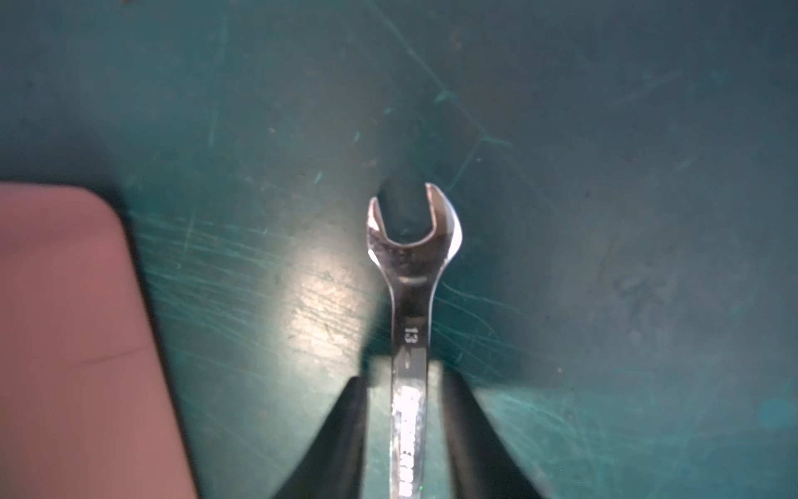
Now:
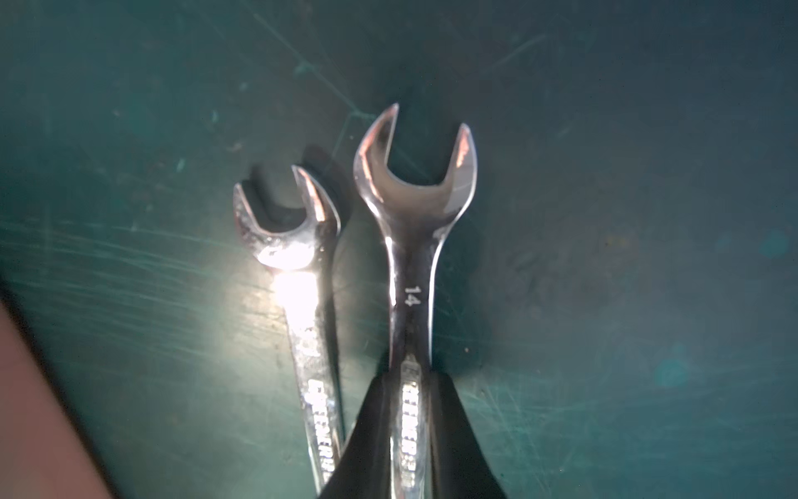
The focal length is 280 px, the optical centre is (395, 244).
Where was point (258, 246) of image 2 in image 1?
[383, 255]
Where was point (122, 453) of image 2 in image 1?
[209, 442]
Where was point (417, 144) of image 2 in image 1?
[539, 168]
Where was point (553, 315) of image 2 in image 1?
[653, 342]
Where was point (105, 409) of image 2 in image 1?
[203, 398]
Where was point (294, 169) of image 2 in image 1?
[428, 186]
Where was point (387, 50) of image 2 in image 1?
[523, 83]
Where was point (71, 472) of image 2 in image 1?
[165, 455]
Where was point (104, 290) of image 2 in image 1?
[227, 286]
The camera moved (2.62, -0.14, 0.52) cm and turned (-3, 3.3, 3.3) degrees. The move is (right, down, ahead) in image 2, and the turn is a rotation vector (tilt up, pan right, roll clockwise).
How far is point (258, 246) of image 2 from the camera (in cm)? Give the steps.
Match in image 1: (383, 255)
Lens distortion: small
With the camera's turn undone = (383, 255) rotated by (3, -3.3, -3.3) degrees = (367, 241)
Disparity in x = 367 - 258 = 109 px
Pixels from centre = 367 - 395 = -28 px
Depth = (focal length * move right - pixels from centre * move ahead) / disparity = (280 * 2.62 - (-28) * 0.52) / 109 = (733.6 - (-14.56)) / 109 = 748.16 / 109 = 6.9 cm
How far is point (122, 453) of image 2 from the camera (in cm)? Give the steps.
Match in image 1: (209, 442)
Lens distortion: small, but non-square pixels can throw off triangulation
Depth by eye ~ 10.3 cm
